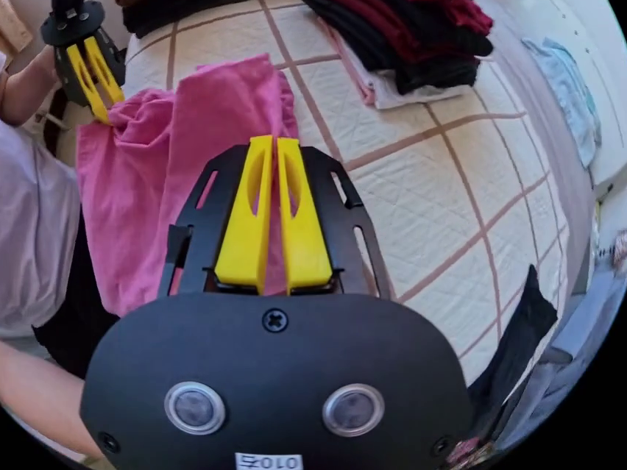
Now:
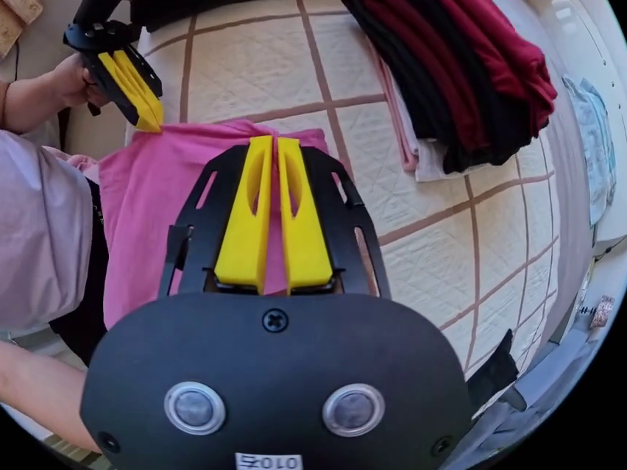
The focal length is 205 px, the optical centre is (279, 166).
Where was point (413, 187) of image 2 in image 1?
[377, 116]
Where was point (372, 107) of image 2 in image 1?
[328, 63]
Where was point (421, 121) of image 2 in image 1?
[367, 57]
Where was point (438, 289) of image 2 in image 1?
[433, 212]
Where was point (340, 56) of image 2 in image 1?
[297, 32]
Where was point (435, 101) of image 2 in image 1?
[371, 35]
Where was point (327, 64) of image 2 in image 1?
[286, 38]
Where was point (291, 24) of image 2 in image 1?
[255, 16]
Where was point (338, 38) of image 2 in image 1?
[295, 21]
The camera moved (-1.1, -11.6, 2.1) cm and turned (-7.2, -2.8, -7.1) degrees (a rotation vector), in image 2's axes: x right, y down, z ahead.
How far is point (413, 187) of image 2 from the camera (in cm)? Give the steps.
In image 1: (377, 116)
Lens distortion: too large to triangulate
Depth by eye: about 24.2 cm
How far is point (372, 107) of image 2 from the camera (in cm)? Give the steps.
In image 1: (328, 63)
Lens distortion: too large to triangulate
Depth by eye: about 26.6 cm
